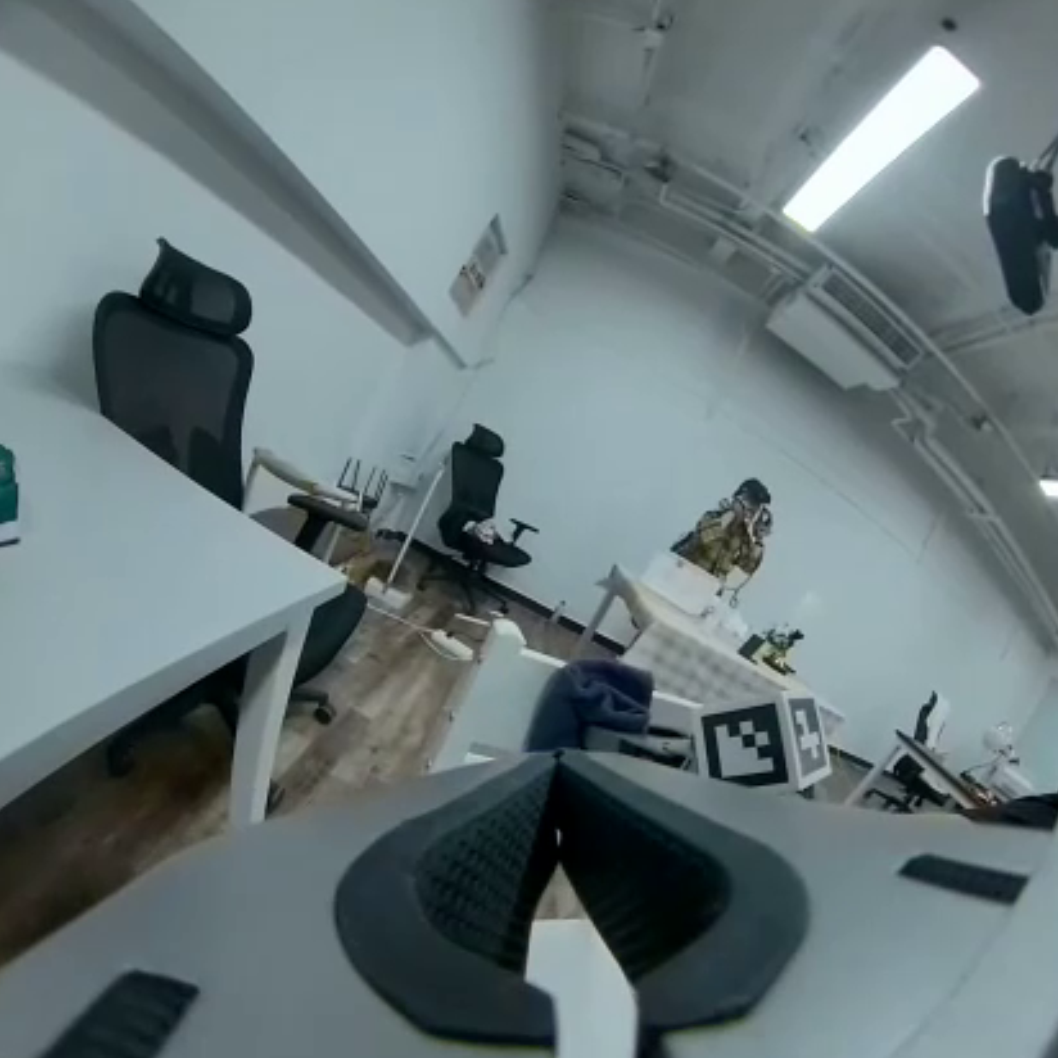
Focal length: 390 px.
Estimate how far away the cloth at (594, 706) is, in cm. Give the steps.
Physical span ≈ 10.2 cm
Edge pixels: (537, 706), (648, 706)
Apparent span = 648 - 537 = 111 px
Distance from the camera = focal length × physical span / apparent span = 390 × 10.2 / 111 = 35.8 cm
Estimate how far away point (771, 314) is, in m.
2.39
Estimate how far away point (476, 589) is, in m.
2.75
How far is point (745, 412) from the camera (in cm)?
267.7
